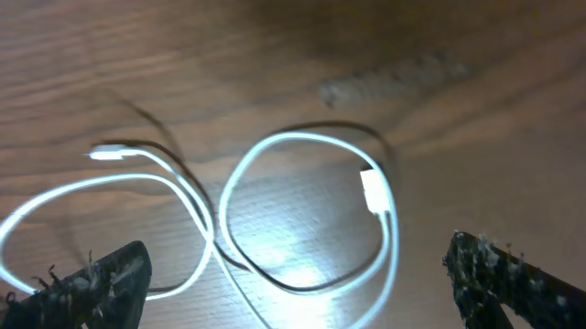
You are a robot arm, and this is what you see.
After a 6 cm push forward along its pointing axis, is the end effector still shy of the white connector? (yes/no)
Answer:
yes
What side-to-side motion aligns the claw with the white connector?
Answer:
right: 5.1 cm
